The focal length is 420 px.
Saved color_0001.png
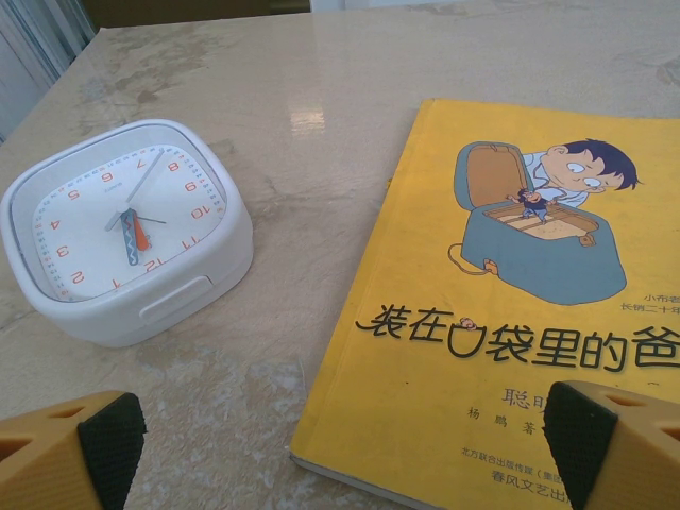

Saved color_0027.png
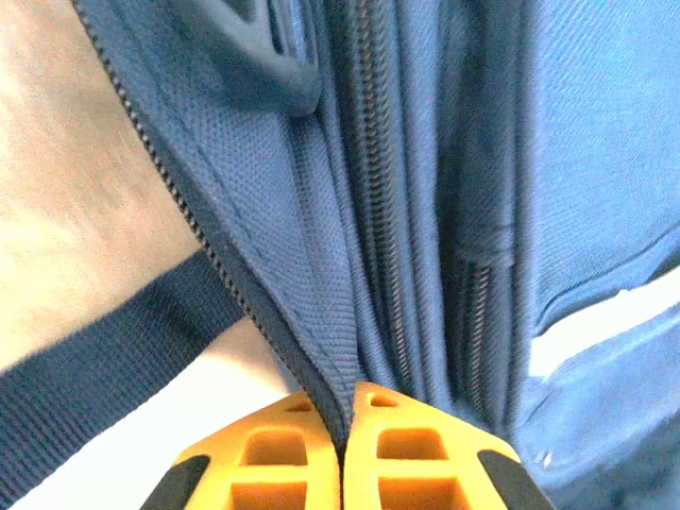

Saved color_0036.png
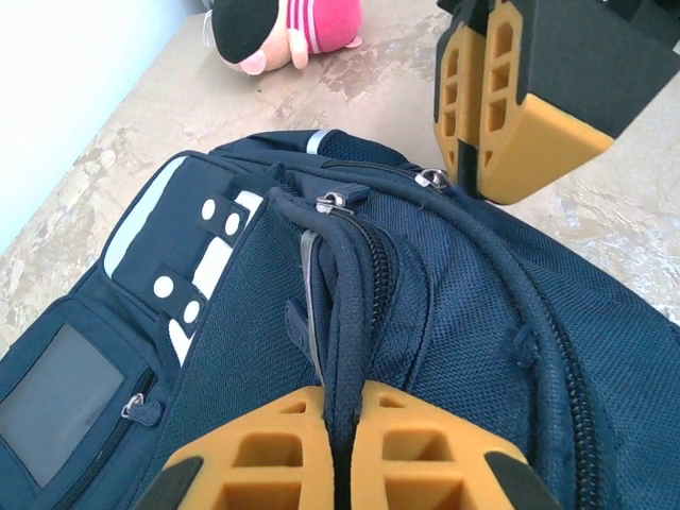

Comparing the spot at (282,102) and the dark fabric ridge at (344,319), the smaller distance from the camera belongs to the dark fabric ridge at (344,319).
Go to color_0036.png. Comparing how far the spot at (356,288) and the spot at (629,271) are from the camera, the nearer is the spot at (356,288).
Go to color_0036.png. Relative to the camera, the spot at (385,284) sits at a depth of 10 centimeters.
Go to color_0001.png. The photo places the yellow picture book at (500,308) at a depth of 16 centimeters.
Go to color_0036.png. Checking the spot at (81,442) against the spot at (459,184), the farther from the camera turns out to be the spot at (81,442).
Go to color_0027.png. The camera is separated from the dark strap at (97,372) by 9 centimeters.
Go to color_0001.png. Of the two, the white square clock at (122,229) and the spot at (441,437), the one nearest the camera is the spot at (441,437).
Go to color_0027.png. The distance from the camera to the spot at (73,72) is 8 centimeters.
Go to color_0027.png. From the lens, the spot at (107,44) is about 6 centimeters away.
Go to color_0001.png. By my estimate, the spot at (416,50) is 32 centimeters from the camera.
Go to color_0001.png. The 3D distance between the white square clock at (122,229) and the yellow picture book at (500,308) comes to 16 centimeters.
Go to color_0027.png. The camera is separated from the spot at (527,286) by 10 centimeters.
